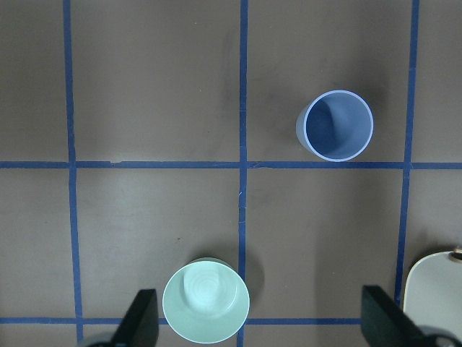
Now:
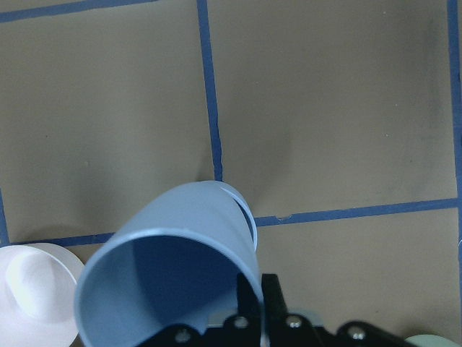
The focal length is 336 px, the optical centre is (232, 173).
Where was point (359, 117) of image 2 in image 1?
[173, 96]
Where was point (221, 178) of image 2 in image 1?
[71, 129]
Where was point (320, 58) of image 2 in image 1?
[149, 50]
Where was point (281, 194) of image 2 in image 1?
[114, 146]
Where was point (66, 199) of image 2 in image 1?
out of view
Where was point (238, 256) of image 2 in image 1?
moved
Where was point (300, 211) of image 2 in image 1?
[128, 159]
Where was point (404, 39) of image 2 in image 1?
[209, 44]
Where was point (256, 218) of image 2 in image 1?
[95, 161]
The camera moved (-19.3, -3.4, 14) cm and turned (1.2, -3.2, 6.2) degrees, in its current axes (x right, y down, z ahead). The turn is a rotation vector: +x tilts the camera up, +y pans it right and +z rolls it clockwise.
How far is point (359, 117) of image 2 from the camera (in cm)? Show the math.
Same point in image 1: (173, 96)
Lens distortion: small
Corrected for the turn = (173, 96) rotated by (-1.2, 3.2, -6.2) degrees = (185, 110)
Shift in x = 185 - 359 = -174 px
Pixels from centre = 185 - 232 = -47 px
Depth = (focal length * move right - pixels from centre * move ahead) / shift = (336 * (-19.3) - (-47) * 14) / (-174) = (-6484.8 - (-658)) / (-174) = -5826.8 / (-174) = 33.5 cm
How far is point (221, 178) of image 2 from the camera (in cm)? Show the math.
Same point in image 1: (71, 129)
Lens distortion: small
Corrected for the turn = (71, 129) rotated by (-1.2, 3.2, -6.2) degrees = (90, 153)
Shift in x = 90 - 221 = -131 px
Pixels from centre = 90 - 232 = -142 px
Depth = (focal length * move right - pixels from centre * move ahead) / shift = (336 * (-19.3) - (-142) * 14) / (-131) = (-6484.8 - (-1988)) / (-131) = -4496.8 / (-131) = 34.3 cm
